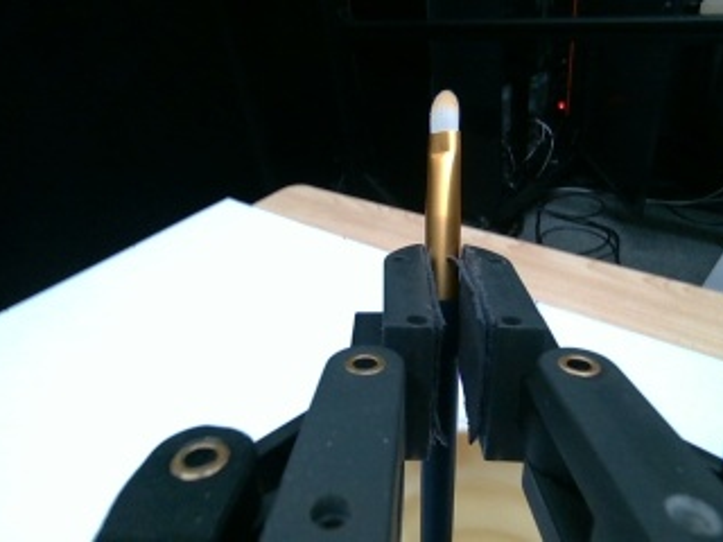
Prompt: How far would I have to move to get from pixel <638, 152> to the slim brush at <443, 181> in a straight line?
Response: roughly 1.70 metres

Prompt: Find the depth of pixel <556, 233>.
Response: roughly 1.67 metres

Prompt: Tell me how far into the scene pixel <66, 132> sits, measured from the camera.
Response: roughly 0.89 metres

